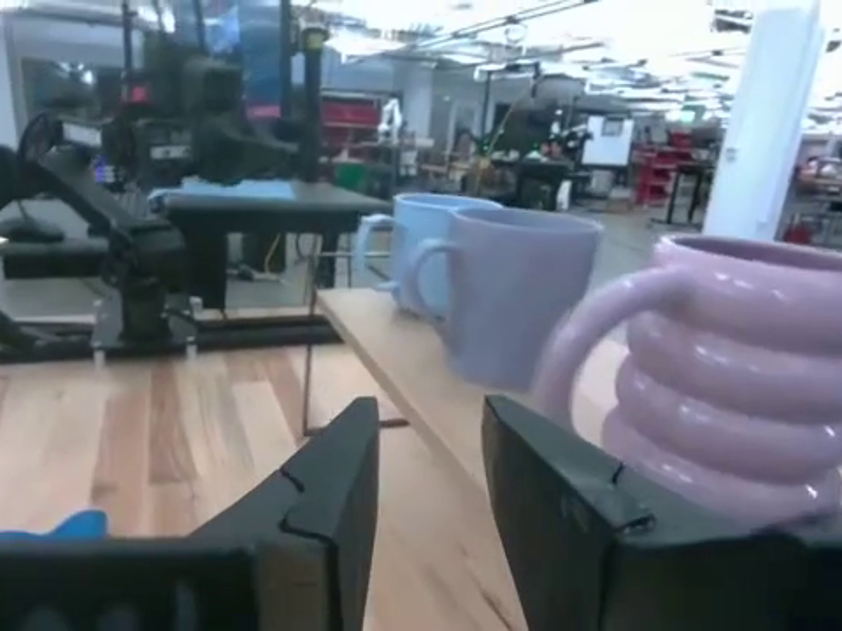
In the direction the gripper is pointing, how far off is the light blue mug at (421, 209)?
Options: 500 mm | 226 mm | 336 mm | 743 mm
336 mm
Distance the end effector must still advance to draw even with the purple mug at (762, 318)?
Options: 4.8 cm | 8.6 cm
8.6 cm
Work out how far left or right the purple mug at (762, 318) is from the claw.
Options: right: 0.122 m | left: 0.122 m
right: 0.122 m
